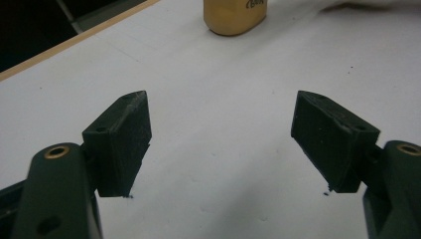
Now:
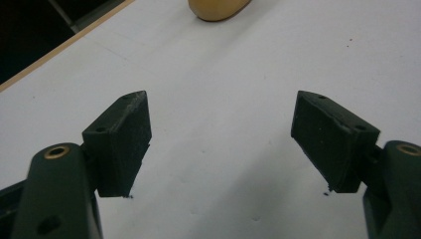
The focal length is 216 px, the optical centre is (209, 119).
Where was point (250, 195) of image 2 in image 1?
[258, 198]
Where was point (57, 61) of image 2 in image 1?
[66, 55]
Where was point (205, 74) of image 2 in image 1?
[216, 83]
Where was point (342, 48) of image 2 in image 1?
[344, 73]
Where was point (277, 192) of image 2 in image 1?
[283, 197]
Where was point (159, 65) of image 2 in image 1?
[171, 70]
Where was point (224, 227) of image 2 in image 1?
[233, 225]
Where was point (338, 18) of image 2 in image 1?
[341, 46]
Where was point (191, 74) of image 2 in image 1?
[203, 81]
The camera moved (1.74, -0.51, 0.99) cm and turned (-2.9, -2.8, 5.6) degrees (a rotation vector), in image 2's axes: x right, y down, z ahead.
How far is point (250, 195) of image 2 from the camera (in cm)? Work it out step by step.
In image 1: (258, 198)
Lens distortion: small
With the camera's turn undone = (258, 198) rotated by (2.9, 2.8, -5.6) degrees = (275, 181)
Parallax in x = 275 - 250 = 25 px
Pixels from centre = 275 - 209 = 66 px
Depth = (focal length × move right - pixels from centre × move ahead) / parallax = (216 × 1.74 - 66 × 0.99) / 25 = (375.84 - 65.34) / 25 = 310.5 / 25 = 12.4 cm
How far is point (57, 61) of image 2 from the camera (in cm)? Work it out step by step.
In image 1: (66, 55)
Lens distortion: small
With the camera's turn undone = (66, 55) rotated by (2.9, 2.8, -5.6) degrees = (73, 59)
Parallax in x = 73 - 57 = 16 px
Pixels from centre = 73 - 209 = -136 px
Depth = (focal length × move right - pixels from centre × move ahead) / parallax = (216 × 1.74 - (-136) × 0.99) / 16 = (375.84 - (-134.64)) / 16 = 510.48 / 16 = 31.9 cm
